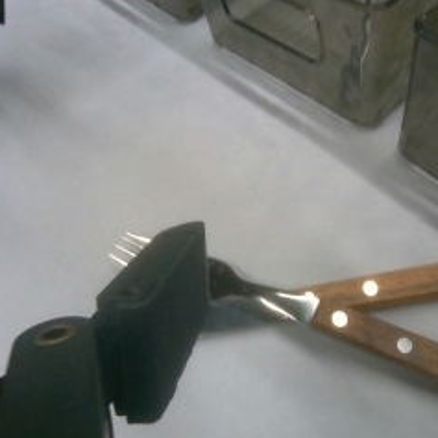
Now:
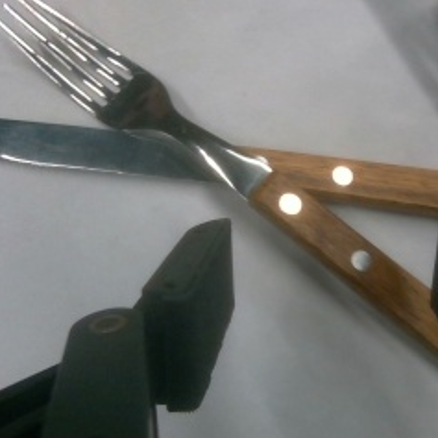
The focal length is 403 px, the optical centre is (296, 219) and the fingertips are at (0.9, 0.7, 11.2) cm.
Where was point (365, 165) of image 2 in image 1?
[383, 275]
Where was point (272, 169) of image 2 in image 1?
[319, 298]
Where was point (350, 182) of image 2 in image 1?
[377, 290]
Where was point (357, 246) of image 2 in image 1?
[398, 335]
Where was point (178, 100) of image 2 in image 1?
[238, 270]
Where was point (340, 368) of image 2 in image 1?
out of view
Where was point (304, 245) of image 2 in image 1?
[358, 346]
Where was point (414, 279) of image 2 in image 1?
out of view
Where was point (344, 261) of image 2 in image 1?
[392, 349]
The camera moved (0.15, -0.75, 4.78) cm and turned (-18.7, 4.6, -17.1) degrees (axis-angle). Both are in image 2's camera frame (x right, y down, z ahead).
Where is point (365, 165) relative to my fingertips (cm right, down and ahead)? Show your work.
Same point in image 1: (383, 275)
Lens distortion: small, but the point shifts too little to triangulate reliably
Estimated depth ≈ 13.3 cm
Right of the camera = (x - centre x) * depth / focal length = (365 - 296) * 13.3 / 403 = 2.3 cm
Down from the camera = (y - centre y) * depth / focal length = (165 - 219) * 13.3 / 403 = -1.8 cm
Offset = (right, down, depth) - fingertips = (2.3, -1.8, 13.3) - (0.9, 0.7, 11.2) = (1.4, -2.5, 2.1) cm
If I closed now, would that point be between the fingertips? no
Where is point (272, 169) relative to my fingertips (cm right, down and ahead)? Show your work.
Same point in image 1: (319, 298)
Lens distortion: small
With the camera's turn undone = (319, 298) rotated by (18.7, -4.6, 17.1) degrees = (282, 165)
Shift in x = 282 - 272 = 10 px
Pixels from centre = 282 - 296 = -14 px
Depth = (focal length * move right - pixels from centre * move ahead) / shift = (403 * 0.15 - (-14) * 4.78) / 10 = (60.45 - (-66.92)) / 10 = 127.37 / 10 = 12.7 cm
Right of the camera = (x - centre x) * depth / focal length = (272 - 296) * 12.7 / 403 = -0.8 cm
Down from the camera = (y - centre y) * depth / focal length = (169 - 219) * 12.7 / 403 = -1.6 cm
Offset = (right, down, depth) - fingertips = (-0.8, -1.6, 12.7) - (0.9, 0.7, 11.2) = (-1.7, -2.3, 1.5) cm
If I closed now, would that point be between the fingertips? no
